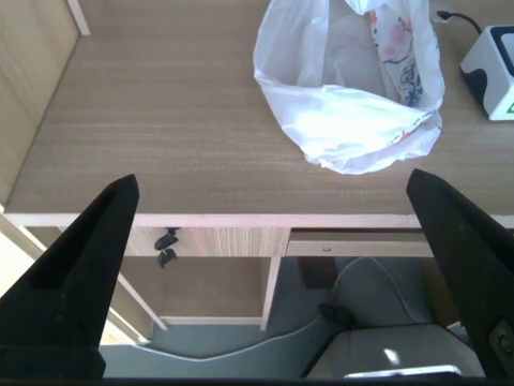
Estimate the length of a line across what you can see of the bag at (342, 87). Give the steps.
Real size ≈ 20.2 cm
Opposite edges: (261, 87), (443, 87)
Size in the image = 443 - 261 = 182 px
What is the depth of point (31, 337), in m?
0.071
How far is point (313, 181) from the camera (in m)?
0.400
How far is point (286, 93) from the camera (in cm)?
38.6
